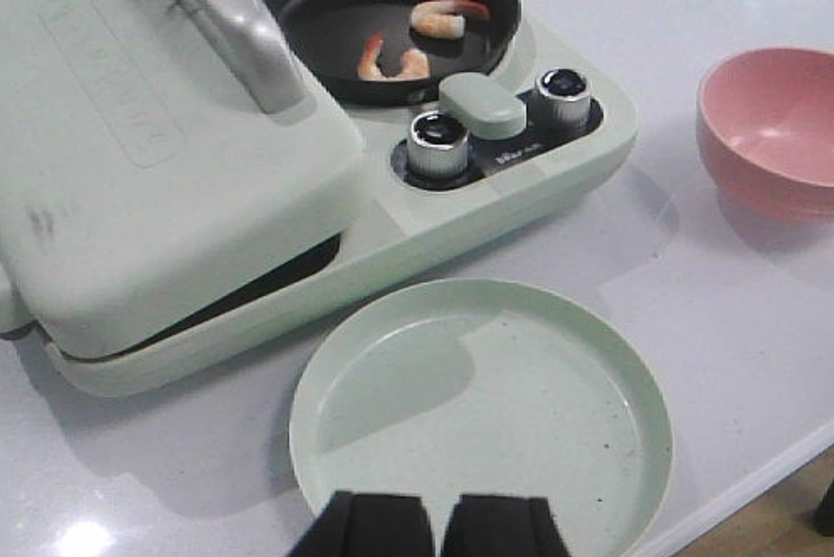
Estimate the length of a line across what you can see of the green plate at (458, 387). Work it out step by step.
Real span ≈ 18.5 cm
Edge pixels: (305, 372), (669, 456)
Span in the image = sqrt((669 - 305)^2 + (456 - 372)^2) = 374 px
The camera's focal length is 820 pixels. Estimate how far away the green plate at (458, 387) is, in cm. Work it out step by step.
Depth = focal length * real span / span in the image = 820 * 18.5 / 374 = 40.6 cm
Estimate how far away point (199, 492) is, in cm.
39.7
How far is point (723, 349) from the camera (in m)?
0.460
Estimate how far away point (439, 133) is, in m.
0.437
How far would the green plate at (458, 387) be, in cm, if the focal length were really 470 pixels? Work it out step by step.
Depth = focal length * real span / span in the image = 470 * 18.5 / 374 = 23.2 cm
